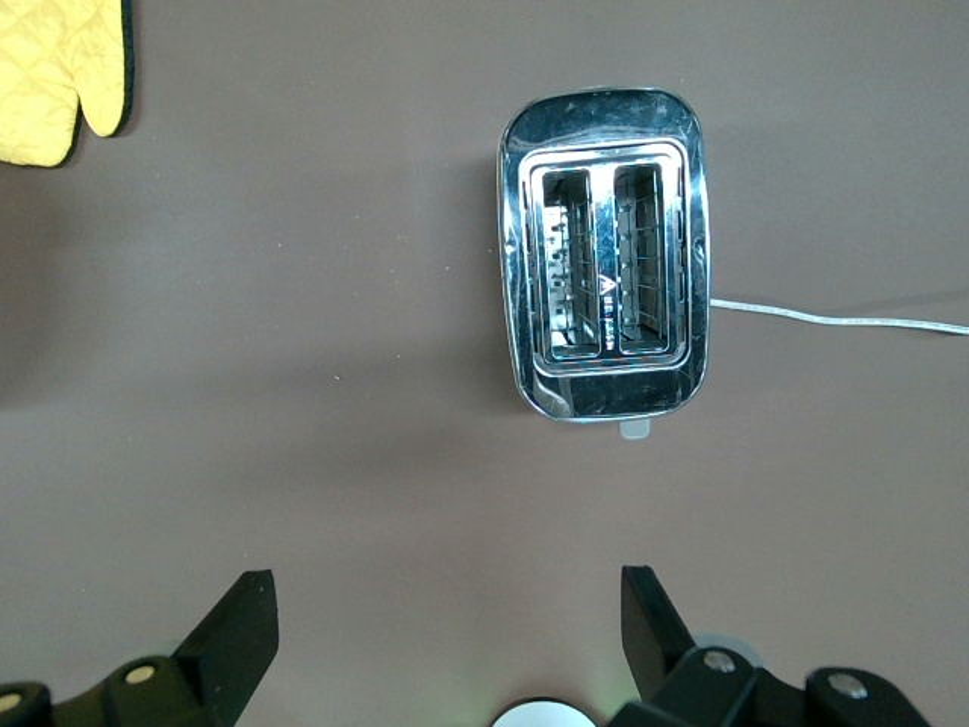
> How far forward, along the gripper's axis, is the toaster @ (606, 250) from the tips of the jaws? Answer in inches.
Approx. 11.3 in.
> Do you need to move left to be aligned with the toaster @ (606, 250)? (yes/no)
No.
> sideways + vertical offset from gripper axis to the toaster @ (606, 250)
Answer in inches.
4.0 in to the right, then 4.5 in up.
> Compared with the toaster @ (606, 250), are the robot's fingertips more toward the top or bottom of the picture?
Bottom.
